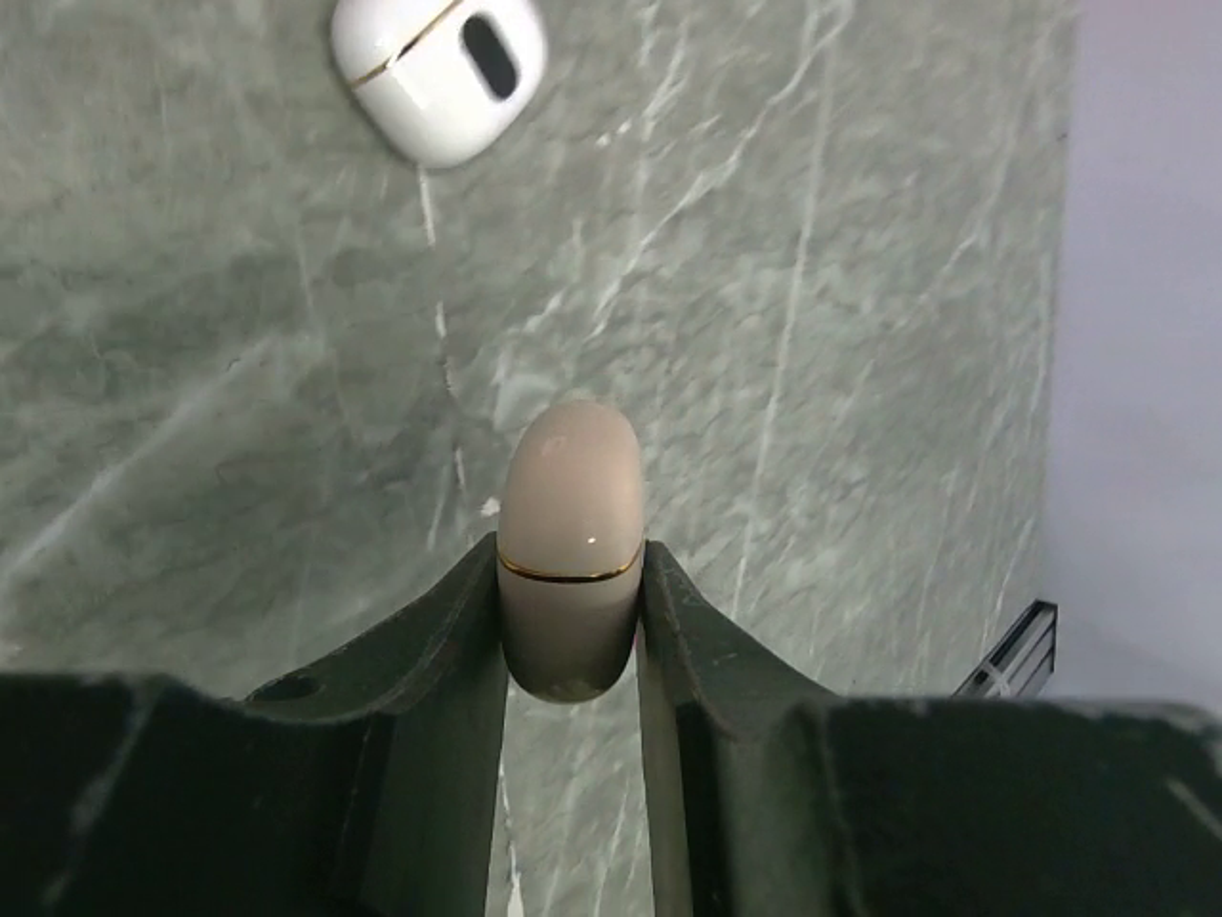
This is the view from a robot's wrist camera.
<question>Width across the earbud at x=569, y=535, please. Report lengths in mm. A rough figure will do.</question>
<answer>22 mm</answer>
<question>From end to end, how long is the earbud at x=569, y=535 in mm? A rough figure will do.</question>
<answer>49 mm</answer>
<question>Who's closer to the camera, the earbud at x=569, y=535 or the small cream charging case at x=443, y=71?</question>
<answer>The earbud</answer>
